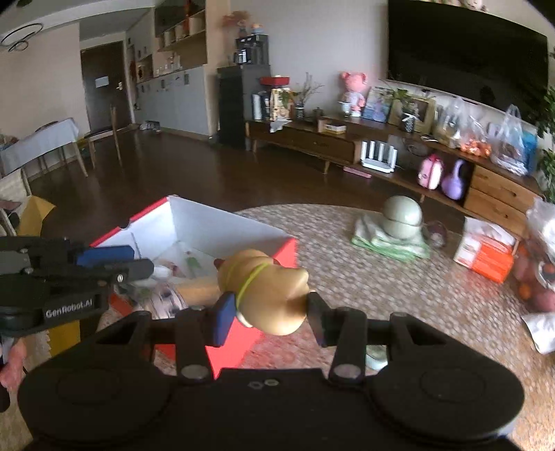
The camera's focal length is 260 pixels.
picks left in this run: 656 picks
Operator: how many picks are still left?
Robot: 656 picks
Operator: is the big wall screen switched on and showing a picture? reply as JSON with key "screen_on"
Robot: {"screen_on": false}
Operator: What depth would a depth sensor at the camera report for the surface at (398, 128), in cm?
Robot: 152
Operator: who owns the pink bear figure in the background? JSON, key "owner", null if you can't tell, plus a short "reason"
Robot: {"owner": null, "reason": "can't tell ownership from a photo"}
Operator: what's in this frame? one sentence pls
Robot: A black gripper is in front of a speckled tabletop with a tan soft-looking item, an open red and white box and a folded green cloth, with a living area behind.
